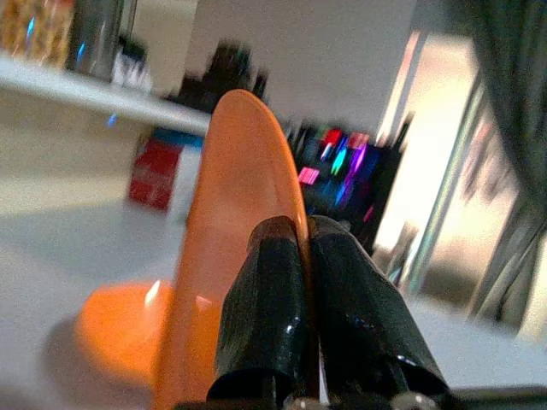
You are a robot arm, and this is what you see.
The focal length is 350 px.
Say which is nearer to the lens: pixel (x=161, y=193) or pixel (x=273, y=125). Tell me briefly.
Closer: pixel (x=273, y=125)
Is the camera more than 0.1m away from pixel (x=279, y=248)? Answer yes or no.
No.
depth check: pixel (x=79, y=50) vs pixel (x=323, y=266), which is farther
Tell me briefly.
That's pixel (x=79, y=50).
